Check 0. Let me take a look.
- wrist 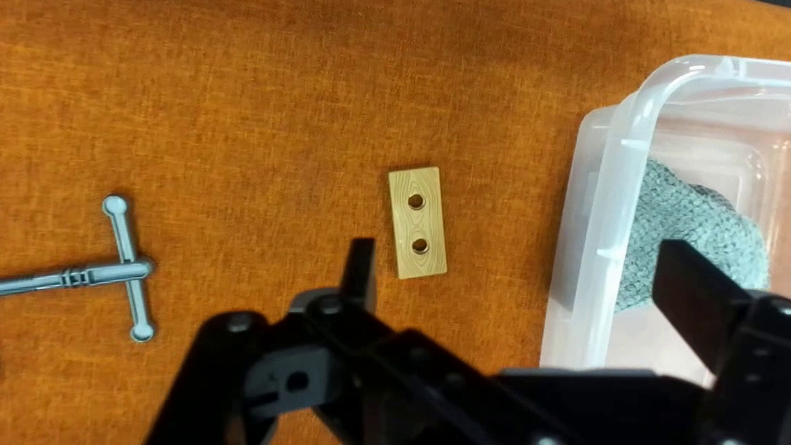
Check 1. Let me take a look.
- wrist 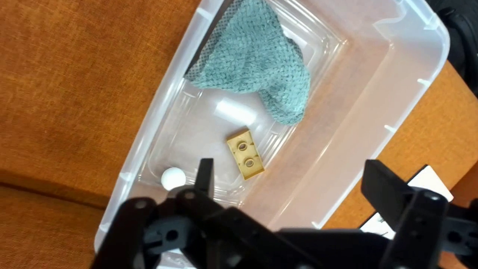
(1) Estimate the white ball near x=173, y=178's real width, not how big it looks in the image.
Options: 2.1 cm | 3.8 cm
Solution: 3.8 cm
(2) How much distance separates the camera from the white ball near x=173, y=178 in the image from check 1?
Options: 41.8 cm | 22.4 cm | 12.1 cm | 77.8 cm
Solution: 41.8 cm
